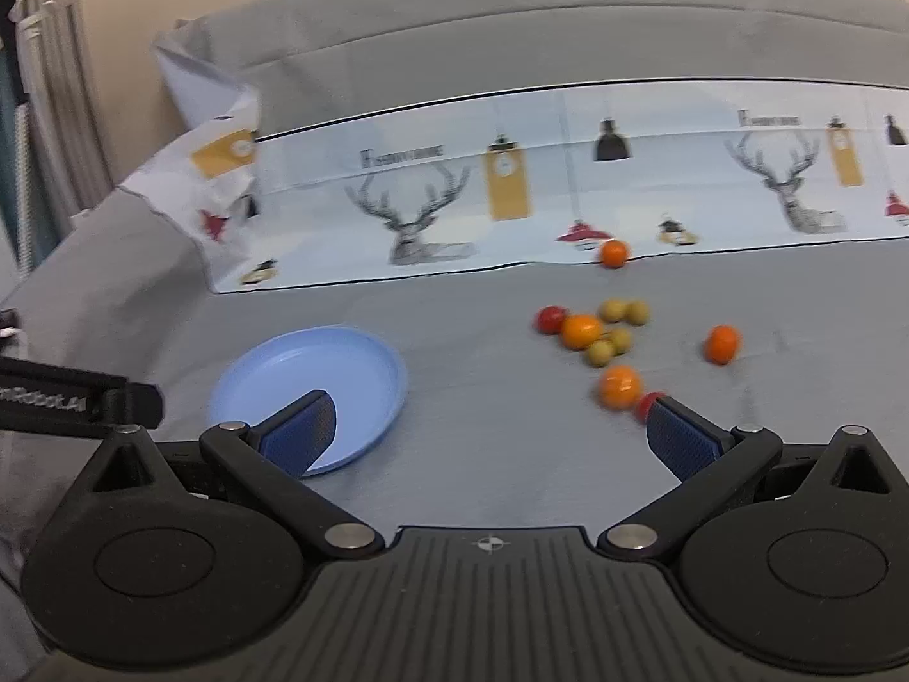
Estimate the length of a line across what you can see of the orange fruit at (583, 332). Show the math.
Real span ~ 4.2 cm
Opposite edges: (561, 332), (603, 332)
Span in the image = 603 - 561 = 42 px
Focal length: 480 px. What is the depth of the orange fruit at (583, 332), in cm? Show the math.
Depth = focal length * real span / span in the image = 480 * 4.2 / 42 = 48.0 cm
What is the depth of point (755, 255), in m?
0.590
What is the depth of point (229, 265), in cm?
65.9
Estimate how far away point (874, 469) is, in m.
0.063
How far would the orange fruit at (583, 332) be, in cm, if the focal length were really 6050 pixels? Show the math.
Depth = focal length * real span / span in the image = 6050 * 4.2 / 42 = 605.0 cm
